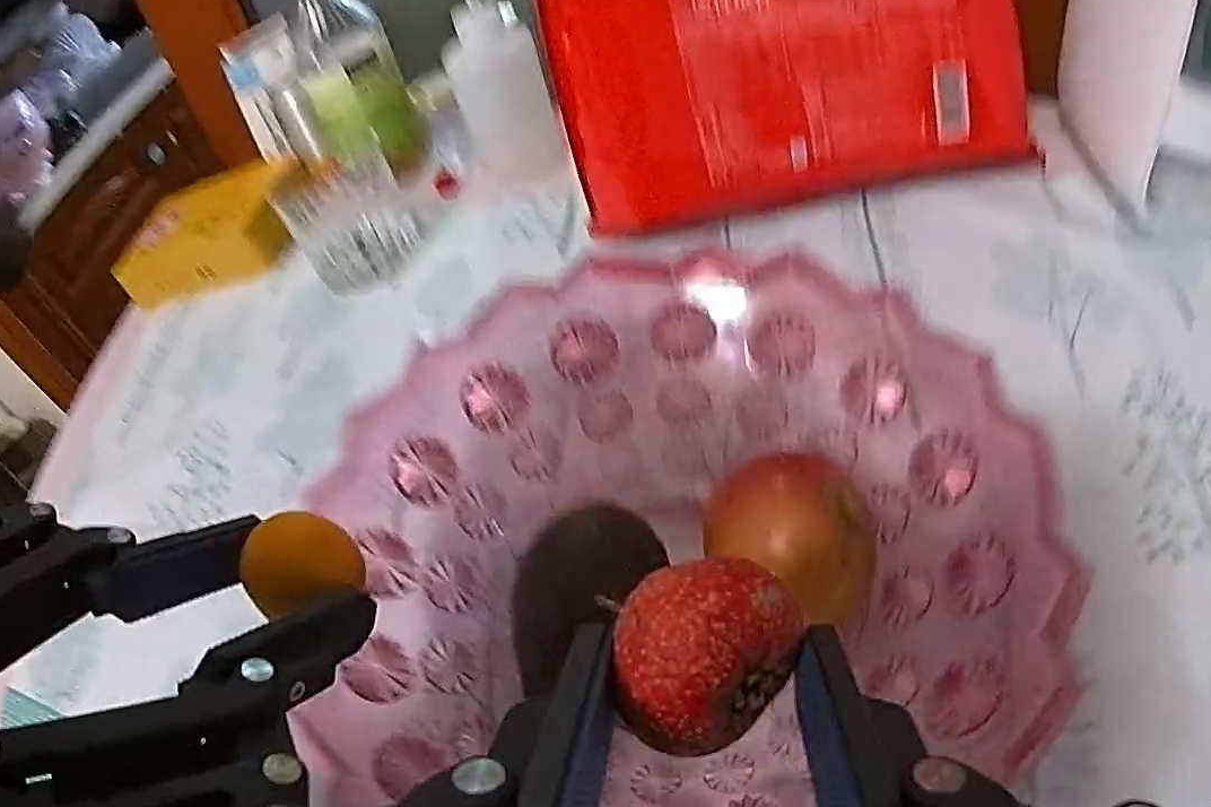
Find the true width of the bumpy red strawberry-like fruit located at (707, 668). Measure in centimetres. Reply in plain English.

The estimated width of the bumpy red strawberry-like fruit located at (707, 668) is 3.5 centimetres.

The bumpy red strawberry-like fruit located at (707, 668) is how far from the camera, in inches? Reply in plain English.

The bumpy red strawberry-like fruit located at (707, 668) sits 4.0 inches from the camera.

